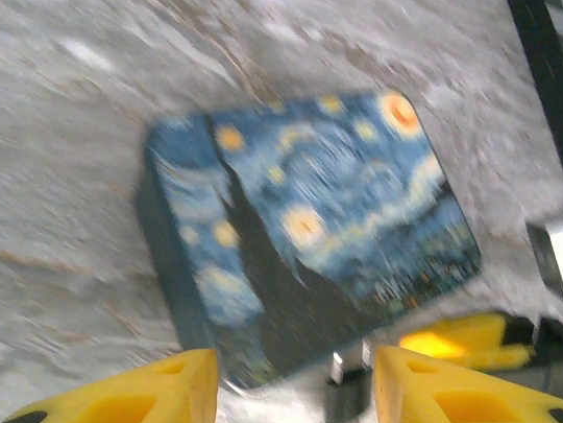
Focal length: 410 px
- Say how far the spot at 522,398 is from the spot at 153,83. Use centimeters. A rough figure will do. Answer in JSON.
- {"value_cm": 27}
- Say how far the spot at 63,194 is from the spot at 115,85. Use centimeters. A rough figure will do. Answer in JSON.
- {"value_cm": 8}
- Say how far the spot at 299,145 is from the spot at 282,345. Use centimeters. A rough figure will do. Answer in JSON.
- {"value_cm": 10}
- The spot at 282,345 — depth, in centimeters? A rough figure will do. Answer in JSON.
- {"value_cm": 17}
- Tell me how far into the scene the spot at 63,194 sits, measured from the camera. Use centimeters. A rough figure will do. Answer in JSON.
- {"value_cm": 23}
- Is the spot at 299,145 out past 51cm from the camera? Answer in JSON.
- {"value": false}
